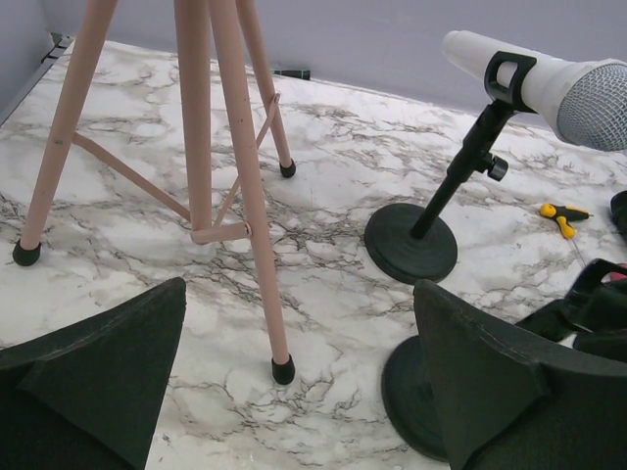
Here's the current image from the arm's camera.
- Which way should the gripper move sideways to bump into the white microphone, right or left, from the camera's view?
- Right.
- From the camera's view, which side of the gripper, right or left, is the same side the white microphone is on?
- Right.
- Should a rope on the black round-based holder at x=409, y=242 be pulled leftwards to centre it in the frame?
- Yes.
